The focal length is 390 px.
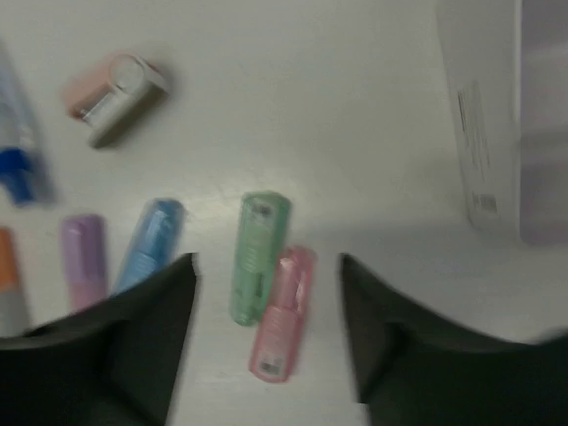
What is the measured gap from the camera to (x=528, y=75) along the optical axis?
0.214 meters

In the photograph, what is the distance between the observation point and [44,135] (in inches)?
10.71

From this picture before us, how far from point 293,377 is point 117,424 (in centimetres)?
18.4

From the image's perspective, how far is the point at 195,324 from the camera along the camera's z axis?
25.7 centimetres

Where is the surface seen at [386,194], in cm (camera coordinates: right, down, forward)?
(6.2, -1.1, 23.3)

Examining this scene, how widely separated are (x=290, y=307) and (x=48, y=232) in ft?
0.600

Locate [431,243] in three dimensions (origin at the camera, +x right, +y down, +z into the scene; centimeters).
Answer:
(8.8, 1.8, 22.9)

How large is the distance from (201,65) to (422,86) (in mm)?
139

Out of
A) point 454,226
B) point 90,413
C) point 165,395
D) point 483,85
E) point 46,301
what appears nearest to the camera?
point 90,413

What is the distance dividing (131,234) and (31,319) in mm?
103

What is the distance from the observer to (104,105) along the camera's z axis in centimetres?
23.8

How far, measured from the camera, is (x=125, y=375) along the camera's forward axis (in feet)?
0.268

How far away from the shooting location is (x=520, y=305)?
22.2 centimetres

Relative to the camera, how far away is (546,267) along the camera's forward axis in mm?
219

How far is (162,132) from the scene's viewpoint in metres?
0.256

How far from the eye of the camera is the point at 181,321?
0.125 meters

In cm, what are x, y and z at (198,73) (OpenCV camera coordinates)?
(-5.6, -9.1, 25.0)

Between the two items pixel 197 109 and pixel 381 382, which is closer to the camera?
pixel 381 382

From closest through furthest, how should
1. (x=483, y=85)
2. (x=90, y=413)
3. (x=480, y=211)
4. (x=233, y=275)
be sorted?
(x=90, y=413), (x=483, y=85), (x=480, y=211), (x=233, y=275)

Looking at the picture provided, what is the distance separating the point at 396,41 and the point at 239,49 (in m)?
0.096

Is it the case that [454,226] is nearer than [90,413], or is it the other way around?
[90,413]

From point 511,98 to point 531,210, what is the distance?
11.0cm

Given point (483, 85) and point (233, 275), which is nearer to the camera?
point (483, 85)
